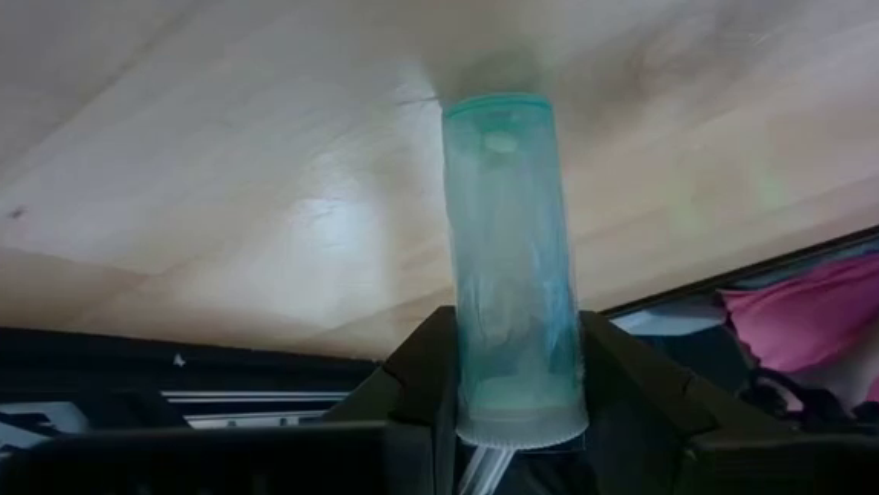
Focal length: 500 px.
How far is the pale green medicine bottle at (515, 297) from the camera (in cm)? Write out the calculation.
True size ≈ 6.4 cm
Endpoints: (505, 94), (523, 447)
Size in the image = √((523 - 505)² + (447 - 94)²) = 353 px
Depth = focal length × true size / size in the image = 500 × 6.4 / 353 = 9.1 cm
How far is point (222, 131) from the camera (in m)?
0.094
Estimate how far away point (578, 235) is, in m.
0.183
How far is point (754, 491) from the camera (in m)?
0.043
